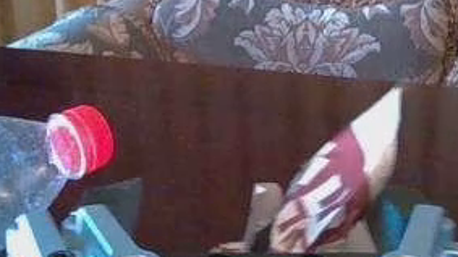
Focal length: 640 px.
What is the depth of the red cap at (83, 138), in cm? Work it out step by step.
Actual size ≈ 3.0 cm
Endpoints: (49, 152), (110, 129)
Apparent size = √((110 - 49)² + (152 - 129)²) = 65 px
Depth = focal length × actual size / apparent size = 640 × 3.0 / 65 = 29.5 cm
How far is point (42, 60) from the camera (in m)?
0.538
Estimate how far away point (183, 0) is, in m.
1.496
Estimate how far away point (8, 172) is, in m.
0.266
